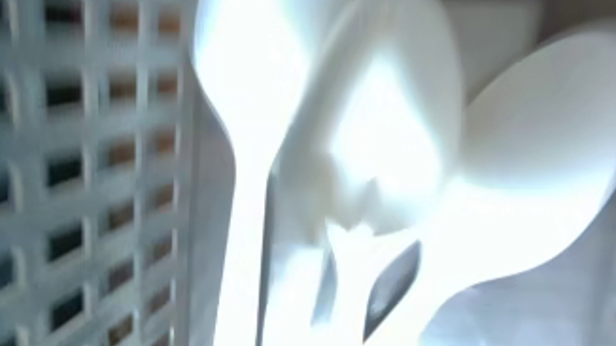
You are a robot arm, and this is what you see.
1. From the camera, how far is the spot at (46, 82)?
I'd estimate 0.100 meters.
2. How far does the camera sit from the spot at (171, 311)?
I'd estimate 0.156 meters.
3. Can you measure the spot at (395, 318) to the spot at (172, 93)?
About 0.078 meters, straight-line.
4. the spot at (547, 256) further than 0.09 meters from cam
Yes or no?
yes
